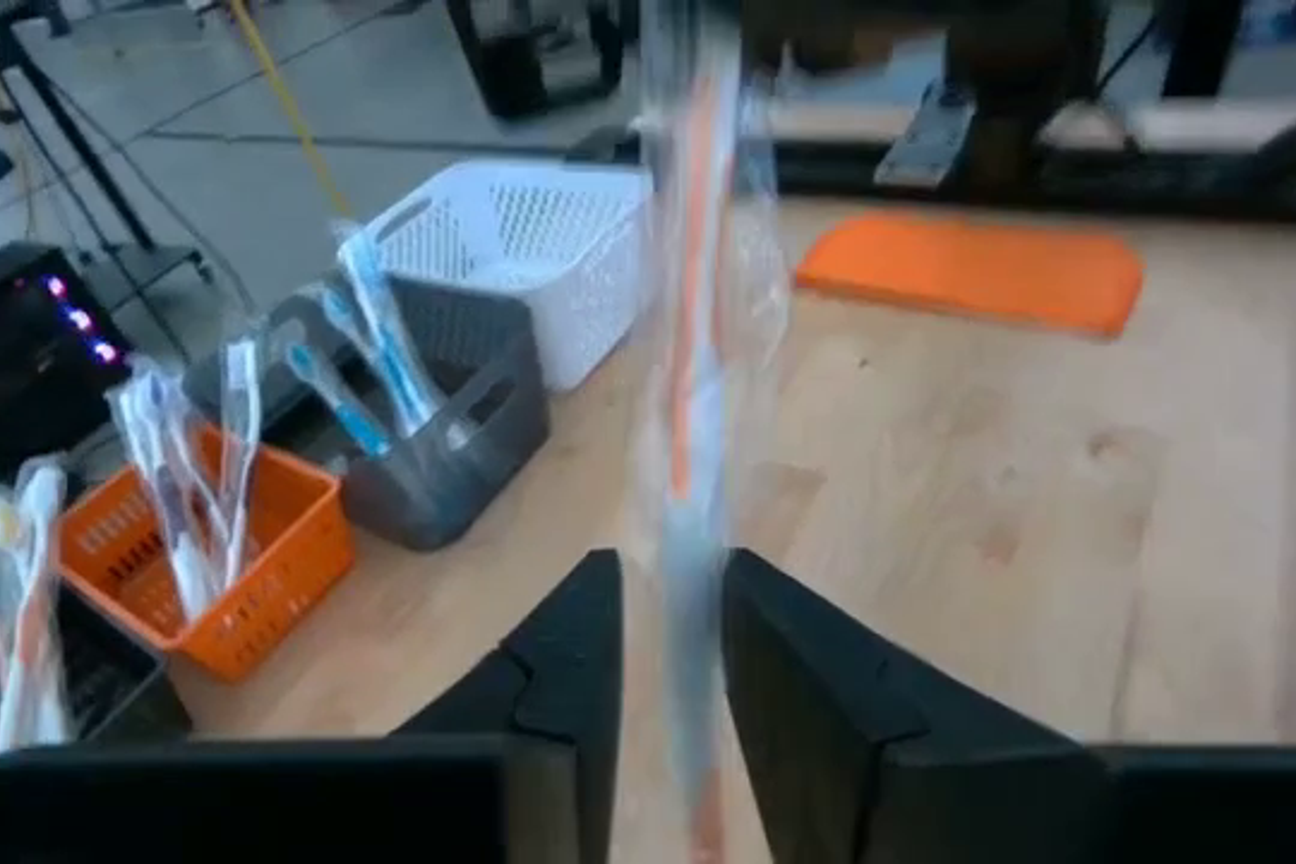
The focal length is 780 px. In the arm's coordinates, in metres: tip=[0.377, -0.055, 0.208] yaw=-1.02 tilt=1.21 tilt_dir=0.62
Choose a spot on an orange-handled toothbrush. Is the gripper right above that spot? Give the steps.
Orange-handled toothbrush: at (687, 289)
Going straight down, the gripper lands: below the image
Gap right in the image: about 0.008 m
Gap up in the image: about 0.024 m
Image right, in the arm's axes = (cos(yaw), sin(yaw)) = (cos(-1.02), sin(-1.02)) = (0.523, -0.852)
Image up, in the arm's axes = (-sin(yaw), cos(yaw)) = (0.852, 0.523)
Move = gap right * image right + gap up * image up = 0.008 * (0.523, -0.852) + 0.024 * (0.852, 0.523) = (0.025, 0.006) m
New position = tip + move = (0.377, -0.055) + (0.025, 0.006) = (0.402, -0.049) m
Distance to move = sqrt(0.025^2 + 0.006^2) = 0.026 m
Lined up (within 0.02 m)? 0.026 >= 0.02, so no
